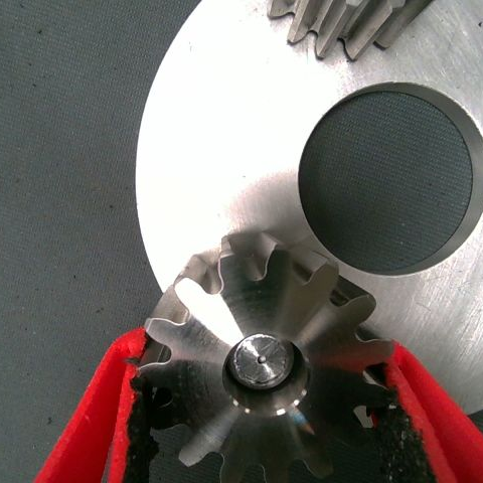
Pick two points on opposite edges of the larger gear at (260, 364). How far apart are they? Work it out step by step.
Physical span ≈ 4.9 cm
Opposite edges: (166, 291), (358, 441)
Span in pixels = √((358 - 166)² + (441 - 291)²) = 244 px
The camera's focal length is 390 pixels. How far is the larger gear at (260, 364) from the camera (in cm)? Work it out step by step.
Distance from the camera = focal length × physical span / span in pixels = 390 × 4.9 / 244 = 7.8 cm
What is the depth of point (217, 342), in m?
0.074
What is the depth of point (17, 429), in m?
0.122
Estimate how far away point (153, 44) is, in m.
0.108
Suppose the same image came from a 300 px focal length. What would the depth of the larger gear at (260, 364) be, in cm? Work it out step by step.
Distance from the camera = focal length × physical span / span in pixels = 300 × 4.9 / 244 = 6.0 cm
